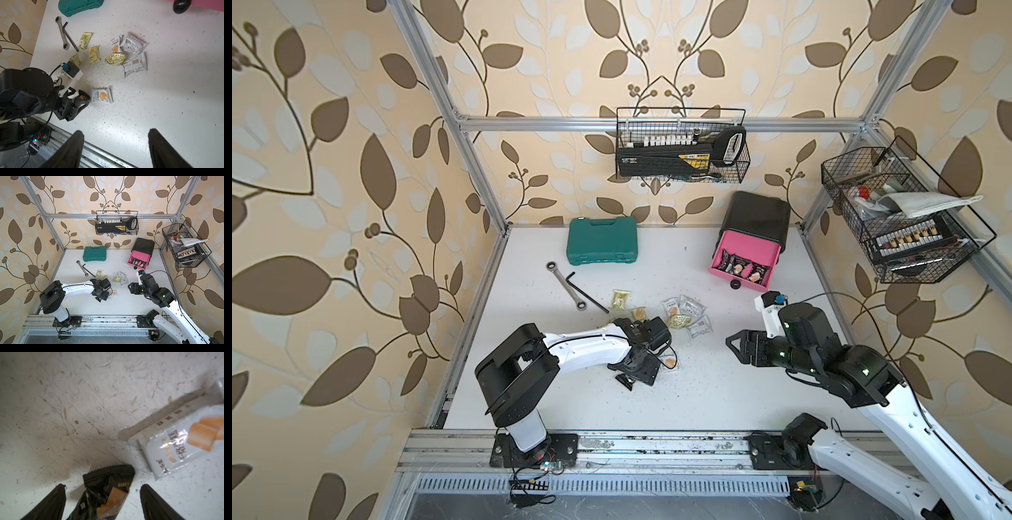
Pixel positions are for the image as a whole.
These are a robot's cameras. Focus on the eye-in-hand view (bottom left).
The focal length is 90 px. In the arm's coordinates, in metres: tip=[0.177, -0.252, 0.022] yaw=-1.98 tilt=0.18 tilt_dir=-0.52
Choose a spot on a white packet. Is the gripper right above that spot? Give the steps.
White packet: pixel (188, 442)
Going straight down, the gripper lands at: (103, 488)
Offset right in the picture ≈ 0.072 m
Offset up in the picture ≈ 0.047 m
Picture right, in the arm's axes = (cos(yaw), sin(yaw)) = (cos(-1.98), sin(-1.98)) = (-0.398, -0.917)
Picture up, in the arm's axes = (-sin(yaw), cos(yaw)) = (0.917, -0.398)
Move = offset right × picture right + offset up × picture up = 0.072 × (-0.398, -0.917) + 0.047 × (0.917, -0.398) = (0.014, -0.085) m
Target = tip + move = (0.177, -0.252) + (0.014, -0.085) = (0.191, -0.337) m
Length of the move = √(0.014² + (-0.085)²) = 0.086 m
Lined up (within 0.02 m)? 0.086 ≥ 0.02, so no
